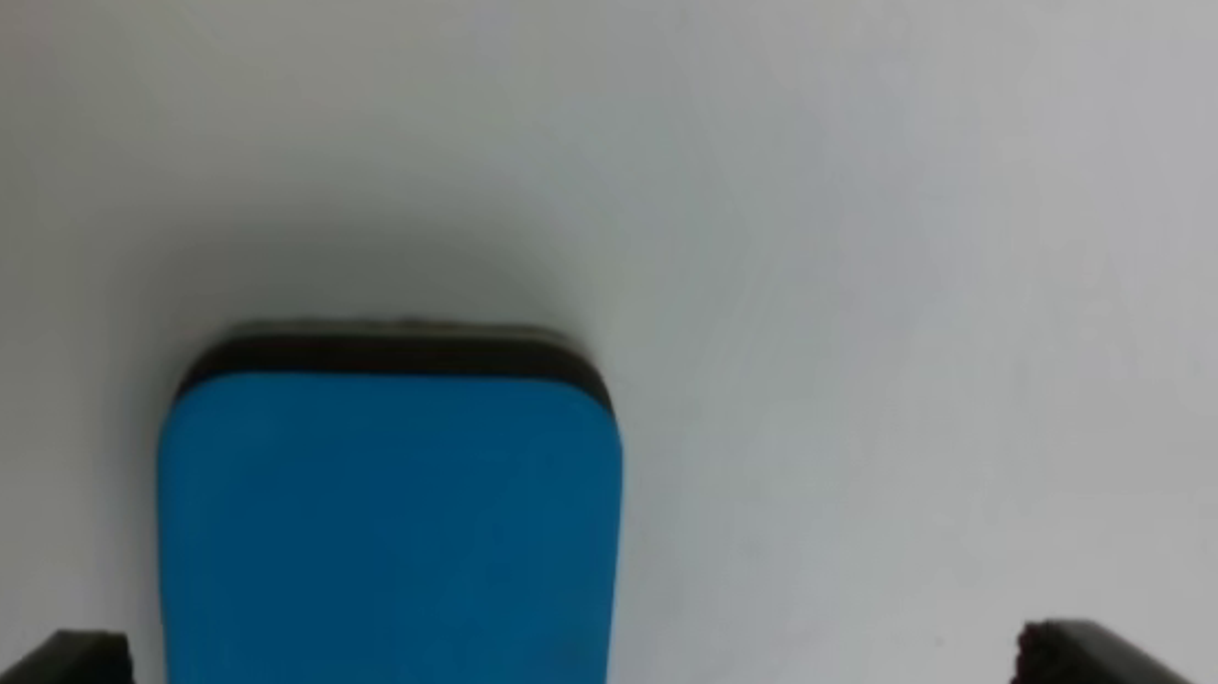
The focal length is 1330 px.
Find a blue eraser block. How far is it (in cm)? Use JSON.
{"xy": [390, 509], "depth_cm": 13.8}
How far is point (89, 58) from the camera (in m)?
0.133
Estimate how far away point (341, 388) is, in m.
0.134
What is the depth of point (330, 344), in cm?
14.5
